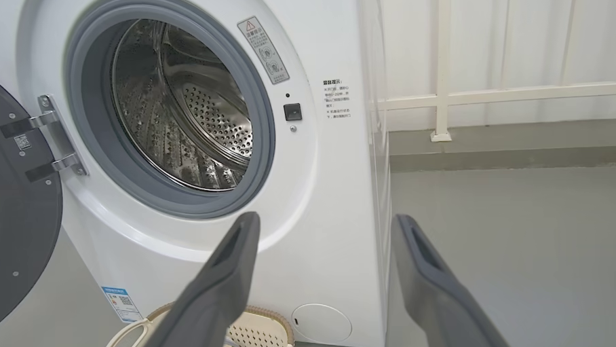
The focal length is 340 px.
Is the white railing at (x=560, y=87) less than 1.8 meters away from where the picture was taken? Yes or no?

Yes.

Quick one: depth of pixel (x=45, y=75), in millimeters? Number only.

476

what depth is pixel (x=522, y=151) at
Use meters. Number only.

1.075

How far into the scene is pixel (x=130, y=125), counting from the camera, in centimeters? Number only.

56.2

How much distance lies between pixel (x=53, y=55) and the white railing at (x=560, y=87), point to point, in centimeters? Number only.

126.1

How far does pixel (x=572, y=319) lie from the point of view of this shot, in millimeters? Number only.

588

